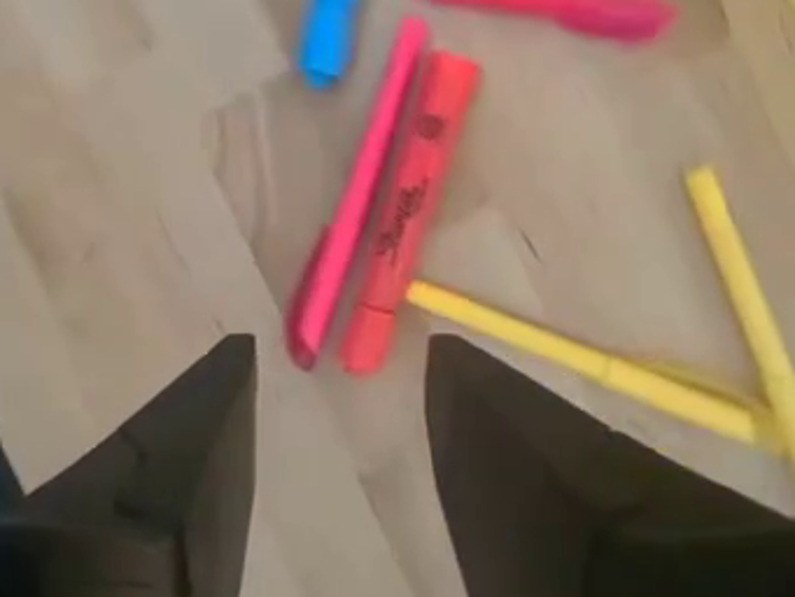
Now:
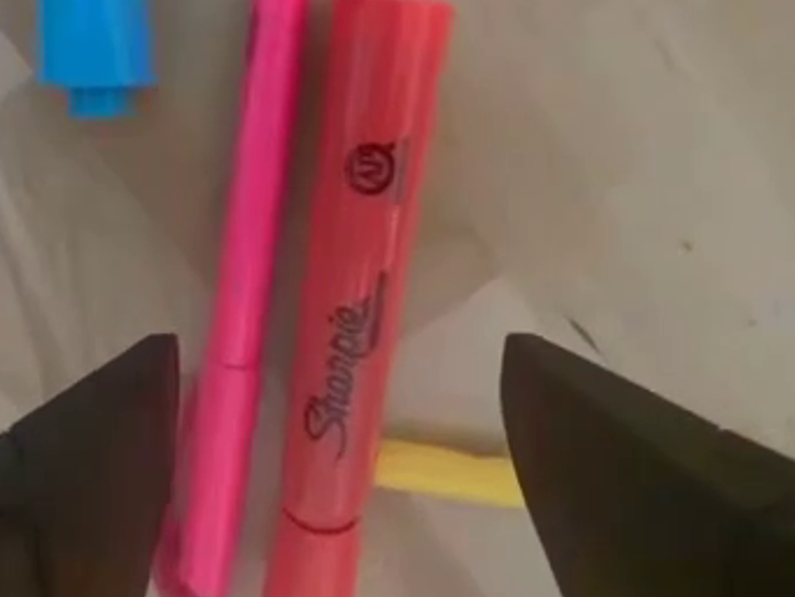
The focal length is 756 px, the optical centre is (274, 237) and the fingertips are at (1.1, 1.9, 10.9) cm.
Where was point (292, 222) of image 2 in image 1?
[393, 153]
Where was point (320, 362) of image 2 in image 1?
[391, 216]
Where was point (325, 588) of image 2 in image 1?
[372, 343]
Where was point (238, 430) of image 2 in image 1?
[346, 253]
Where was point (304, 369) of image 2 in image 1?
[382, 220]
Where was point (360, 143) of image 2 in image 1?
[426, 114]
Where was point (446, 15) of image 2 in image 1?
[479, 69]
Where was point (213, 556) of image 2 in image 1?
[319, 321]
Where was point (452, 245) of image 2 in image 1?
[468, 182]
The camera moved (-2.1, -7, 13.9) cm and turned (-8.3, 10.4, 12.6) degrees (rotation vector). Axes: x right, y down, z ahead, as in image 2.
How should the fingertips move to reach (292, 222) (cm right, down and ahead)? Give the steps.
Same point in image 1: (393, 153)
Lens distortion: small
Corrected for the turn = (393, 153) rotated by (8.3, -10.4, -12.6) degrees = (223, 32)
Disparity in y = 32 - 222 = -190 px
Pixels from centre = 32 - 237 = -205 px
Depth = (focal length * move down - pixels from centre * move ahead) / disparity = (756 * (-7) - (-205) * 13.9) / (-190) = (-5292 - (-2849.5)) / (-190) = -2442.5 / (-190) = 12.9 cm
Right of the camera = (x - centre x) * depth / focal length = (292 - 274) * 12.9 / 756 = 0.3 cm
Down from the camera = (y - centre y) * depth / focal length = (222 - 237) * 12.9 / 756 = -0.3 cm
From the fingertips = (right, down, depth) - fingertips = (0.3, -0.3, 12.9) - (1.1, 1.9, 10.9) = (-0.8, -2.2, 2.0) cm
Between the fingers? no
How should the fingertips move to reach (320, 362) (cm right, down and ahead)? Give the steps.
Same point in image 1: (391, 216)
Lens distortion: small
Corrected for the turn = (391, 216) rotated by (8.3, -10.4, -12.6) degrees = (235, 96)
Disparity in y = 96 - 362 = -266 px
Pixels from centre = 96 - 237 = -141 px
Depth = (focal length * move down - pixels from centre * move ahead) / disparity = (756 * (-7) - (-141) * 13.9) / (-266) = (-5292 - (-1959.9)) / (-266) = -3332.1 / (-266) = 12.5 cm
Right of the camera = (x - centre x) * depth / focal length = (320 - 274) * 12.5 / 756 = 0.8 cm
Down from the camera = (y - centre y) * depth / focal length = (362 - 237) * 12.5 / 756 = 2.1 cm
From the fingertips = (right, down, depth) - fingertips = (0.8, 2.1, 12.5) - (1.1, 1.9, 10.9) = (-0.3, 0.2, 1.6) cm
Between the fingers? maybe
